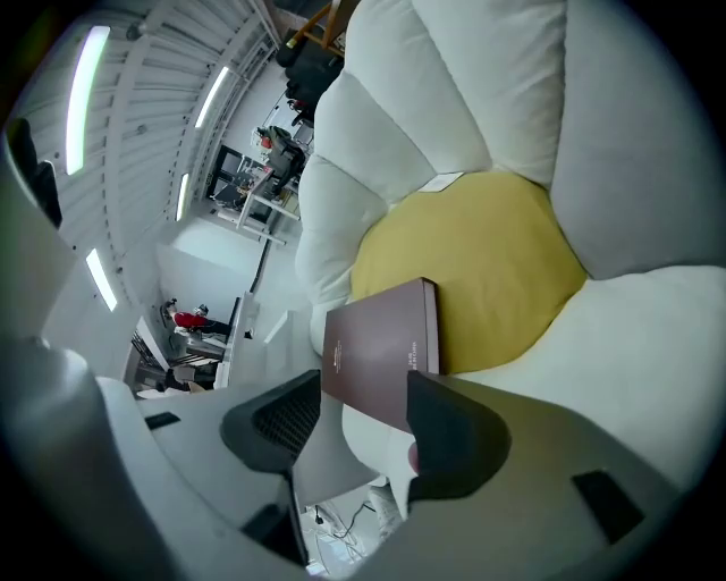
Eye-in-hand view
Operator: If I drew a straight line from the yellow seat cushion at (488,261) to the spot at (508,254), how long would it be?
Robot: About 0.022 meters, straight-line.
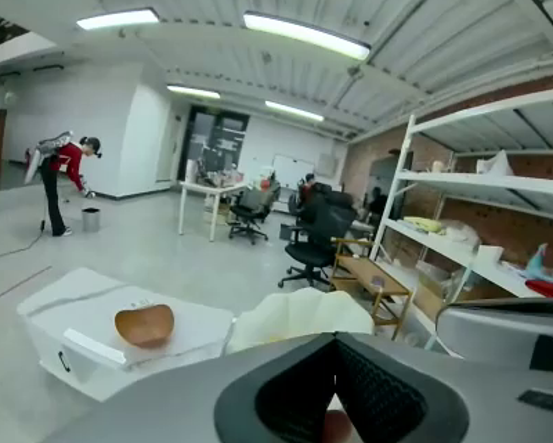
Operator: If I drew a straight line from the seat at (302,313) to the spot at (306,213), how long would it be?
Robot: About 2.415 meters, straight-line.
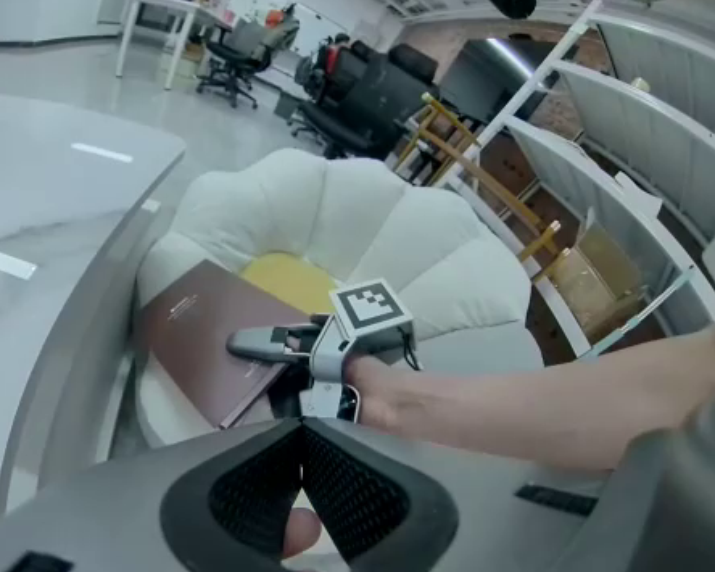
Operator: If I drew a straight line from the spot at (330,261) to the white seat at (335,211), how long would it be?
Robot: About 0.124 meters, straight-line.
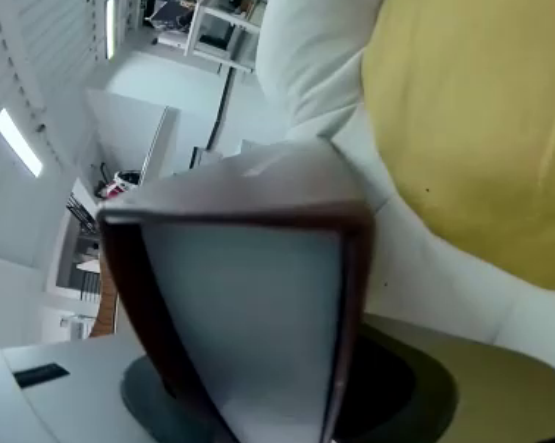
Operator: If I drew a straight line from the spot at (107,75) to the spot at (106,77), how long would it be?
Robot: About 0.044 meters, straight-line.
